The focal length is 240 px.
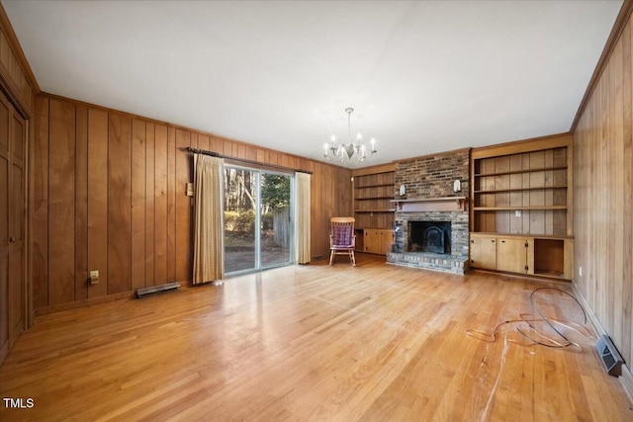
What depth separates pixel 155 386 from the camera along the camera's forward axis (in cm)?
151

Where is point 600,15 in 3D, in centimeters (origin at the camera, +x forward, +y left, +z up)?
(157, -188, 130)

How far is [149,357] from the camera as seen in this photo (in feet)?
6.01

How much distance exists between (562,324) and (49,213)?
5515mm

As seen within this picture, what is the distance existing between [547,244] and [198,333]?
222 inches

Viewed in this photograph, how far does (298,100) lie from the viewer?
2.71m

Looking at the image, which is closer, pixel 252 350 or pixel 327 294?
pixel 252 350

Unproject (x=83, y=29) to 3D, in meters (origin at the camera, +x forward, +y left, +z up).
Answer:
(1.69, 1.66, 1.30)

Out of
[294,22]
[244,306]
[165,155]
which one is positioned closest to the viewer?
[294,22]

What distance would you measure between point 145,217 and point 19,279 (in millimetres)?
1257

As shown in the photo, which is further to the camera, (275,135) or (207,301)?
(275,135)

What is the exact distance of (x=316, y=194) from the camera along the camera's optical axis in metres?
5.77

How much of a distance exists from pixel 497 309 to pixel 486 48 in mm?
2675

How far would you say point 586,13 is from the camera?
1557 millimetres

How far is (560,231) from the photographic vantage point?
413 centimetres

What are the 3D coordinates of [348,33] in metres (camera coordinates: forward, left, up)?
(1.70, -0.23, 1.28)

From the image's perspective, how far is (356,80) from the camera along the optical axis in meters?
2.29

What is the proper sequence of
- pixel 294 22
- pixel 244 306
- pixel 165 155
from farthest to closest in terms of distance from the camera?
pixel 165 155 → pixel 244 306 → pixel 294 22

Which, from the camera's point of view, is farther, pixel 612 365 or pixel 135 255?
pixel 135 255

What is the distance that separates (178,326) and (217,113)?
252cm

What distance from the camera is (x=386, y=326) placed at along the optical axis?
231cm

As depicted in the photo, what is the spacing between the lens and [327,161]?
5887 millimetres

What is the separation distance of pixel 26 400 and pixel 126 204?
2196 millimetres
